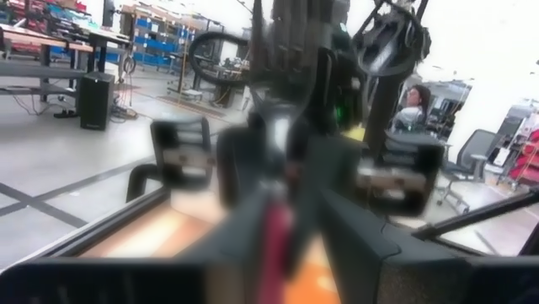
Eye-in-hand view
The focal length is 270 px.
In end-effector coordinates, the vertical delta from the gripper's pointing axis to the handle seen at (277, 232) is 1.5 centimetres down.
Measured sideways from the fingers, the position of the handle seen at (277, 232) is 0.7 centimetres to the left.
